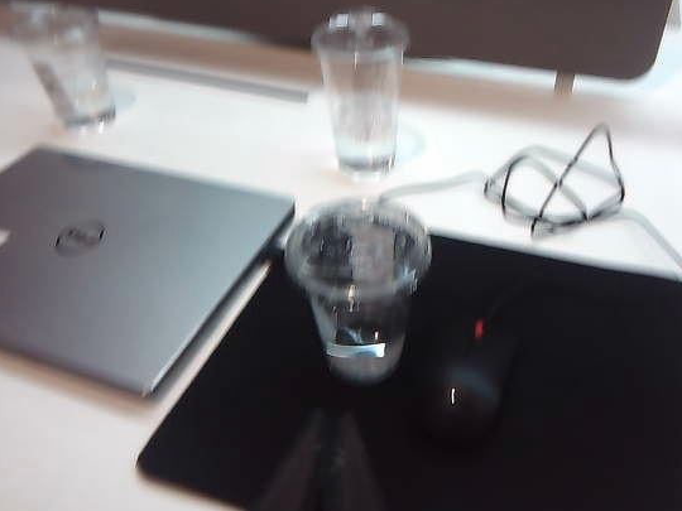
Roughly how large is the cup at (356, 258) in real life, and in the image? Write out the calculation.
True size ~ 11.6 cm
Opposite edges: (326, 356), (374, 200)
Apparent size = sqrt((374 - 326)**2 + (356 - 200)**2) = 163 px
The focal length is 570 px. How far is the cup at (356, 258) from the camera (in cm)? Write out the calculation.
Depth = focal length * true size / apparent size = 570 * 11.6 / 163 = 40.6 cm
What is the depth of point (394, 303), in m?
0.364
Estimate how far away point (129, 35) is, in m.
0.951
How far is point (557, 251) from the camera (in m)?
0.531
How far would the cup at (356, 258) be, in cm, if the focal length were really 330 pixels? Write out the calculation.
Depth = focal length * true size / apparent size = 330 * 11.6 / 163 = 23.5 cm
